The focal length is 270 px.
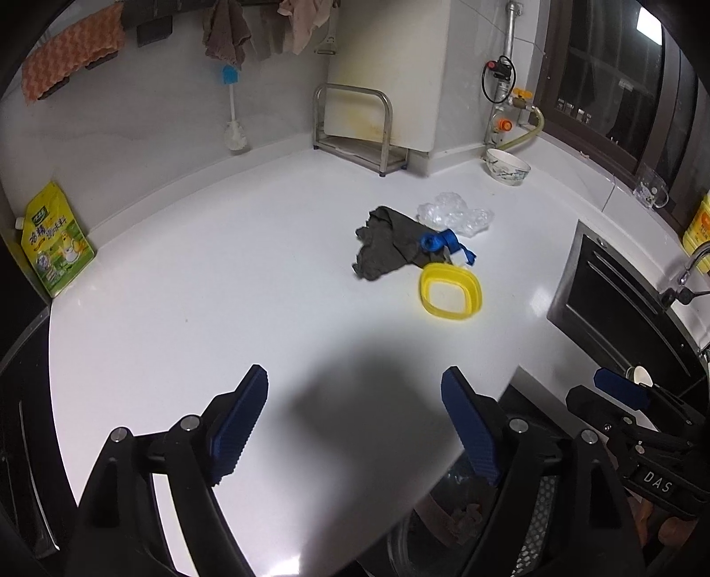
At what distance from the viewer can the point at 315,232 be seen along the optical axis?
0.362 m

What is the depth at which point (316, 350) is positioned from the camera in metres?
0.249

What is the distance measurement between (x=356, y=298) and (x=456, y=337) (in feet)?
0.375

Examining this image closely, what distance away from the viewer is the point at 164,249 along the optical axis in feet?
1.087

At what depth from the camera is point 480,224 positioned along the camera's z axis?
0.368 meters

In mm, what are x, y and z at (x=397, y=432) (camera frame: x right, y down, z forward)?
(35, 112, 204)

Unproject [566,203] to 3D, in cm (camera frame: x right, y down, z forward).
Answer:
(57.0, -25.2, 53.6)

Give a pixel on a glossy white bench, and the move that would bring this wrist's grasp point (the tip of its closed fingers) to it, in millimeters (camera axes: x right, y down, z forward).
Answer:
[222, 289], offset (-154, -45, 158)

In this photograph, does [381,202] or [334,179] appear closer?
[381,202]

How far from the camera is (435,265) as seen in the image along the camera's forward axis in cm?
30.8

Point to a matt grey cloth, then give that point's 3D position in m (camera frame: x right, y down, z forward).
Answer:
[384, 249], at (0.033, -0.055, 0.305)

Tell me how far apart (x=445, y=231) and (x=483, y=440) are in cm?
28.2

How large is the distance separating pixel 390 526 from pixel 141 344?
0.996 feet

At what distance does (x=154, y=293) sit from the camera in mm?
278

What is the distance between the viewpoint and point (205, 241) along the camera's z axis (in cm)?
34.4

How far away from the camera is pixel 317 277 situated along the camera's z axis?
309mm

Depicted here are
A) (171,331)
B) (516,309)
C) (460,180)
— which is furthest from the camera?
(460,180)

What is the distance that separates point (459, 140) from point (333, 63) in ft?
1.131

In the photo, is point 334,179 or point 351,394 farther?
point 334,179
